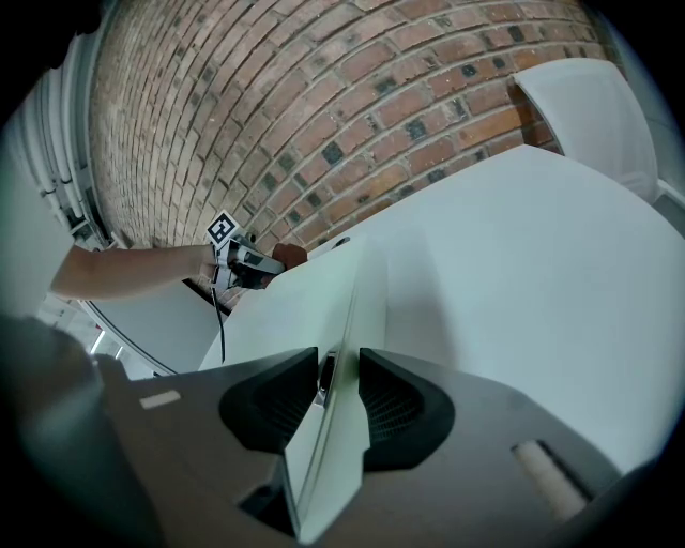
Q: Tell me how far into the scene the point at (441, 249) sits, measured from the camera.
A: about 0.182 m
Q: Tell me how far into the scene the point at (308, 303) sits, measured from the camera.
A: about 0.179 m
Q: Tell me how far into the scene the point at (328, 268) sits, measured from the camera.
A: about 0.202 m
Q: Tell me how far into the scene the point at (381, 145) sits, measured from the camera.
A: about 0.288 m
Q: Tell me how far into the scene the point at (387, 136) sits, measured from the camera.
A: about 0.273 m
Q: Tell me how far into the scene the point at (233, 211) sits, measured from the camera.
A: about 0.468 m
